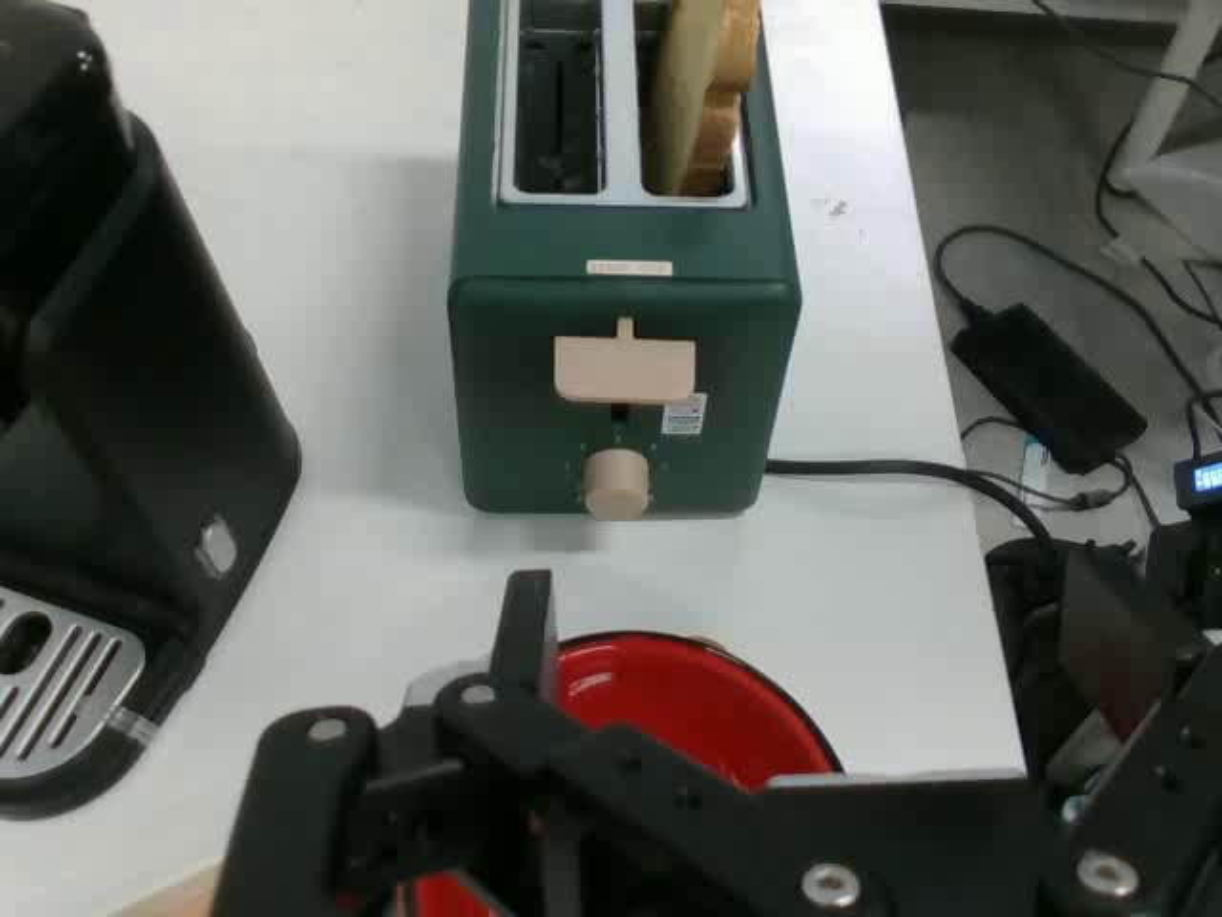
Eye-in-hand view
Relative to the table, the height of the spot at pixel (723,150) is 162 mm.
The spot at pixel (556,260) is 160 mm above the table.
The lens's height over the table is 458 mm.
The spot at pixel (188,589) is 43 mm above the table.
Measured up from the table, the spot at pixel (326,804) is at 345 mm.
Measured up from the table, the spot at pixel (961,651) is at 0 mm.
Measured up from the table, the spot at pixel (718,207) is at 160 mm.
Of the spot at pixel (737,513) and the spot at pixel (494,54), the spot at pixel (737,513) is lower.
